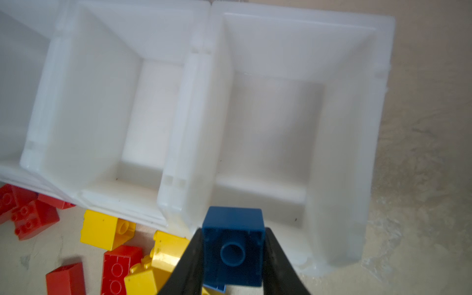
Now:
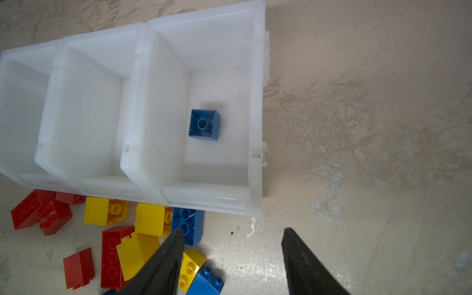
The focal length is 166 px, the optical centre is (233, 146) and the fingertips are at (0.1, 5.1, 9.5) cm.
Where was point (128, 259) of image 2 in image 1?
out of view
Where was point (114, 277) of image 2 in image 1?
out of view
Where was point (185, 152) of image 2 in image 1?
[217, 172]
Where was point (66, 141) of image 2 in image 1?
[66, 141]
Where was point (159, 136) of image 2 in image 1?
[204, 161]
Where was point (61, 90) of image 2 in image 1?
[65, 69]
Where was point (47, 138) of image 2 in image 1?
[41, 136]
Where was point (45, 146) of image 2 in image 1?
[38, 147]
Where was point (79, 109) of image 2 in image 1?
[87, 96]
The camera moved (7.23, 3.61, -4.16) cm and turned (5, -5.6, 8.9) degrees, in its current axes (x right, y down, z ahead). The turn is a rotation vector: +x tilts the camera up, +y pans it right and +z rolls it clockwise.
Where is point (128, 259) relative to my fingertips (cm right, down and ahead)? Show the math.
Same point in image 1: out of view, so can't triangulate
Depth by eye ≈ 20.0 cm
Right of the camera ≈ -12.6 cm
Down from the camera ≈ 12.7 cm
Offset = (right, down, depth) - fingertips = (-12.6, 12.7, 20.0) - (0.1, 5.1, 9.5) = (-12.7, 7.6, 10.5) cm
Between the fingers? no
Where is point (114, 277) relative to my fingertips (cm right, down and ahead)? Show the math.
Same point in image 1: out of view, so can't triangulate
Depth by eye ≈ 21.1 cm
Right of the camera ≈ -15.1 cm
Down from the camera ≈ 15.6 cm
Offset = (right, down, depth) - fingertips = (-15.1, 15.6, 21.1) - (0.1, 5.1, 9.5) = (-15.2, 10.5, 11.6) cm
Between the fingers? no
